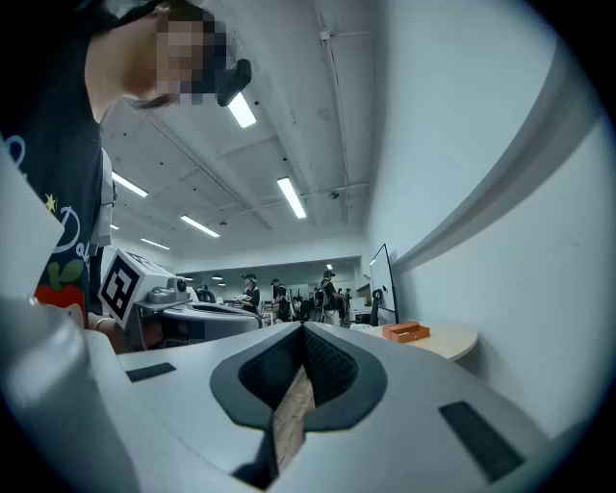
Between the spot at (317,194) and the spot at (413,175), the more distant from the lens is the spot at (317,194).
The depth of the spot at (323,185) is 2.96 metres.
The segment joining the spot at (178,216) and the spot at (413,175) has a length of 5.84 metres.
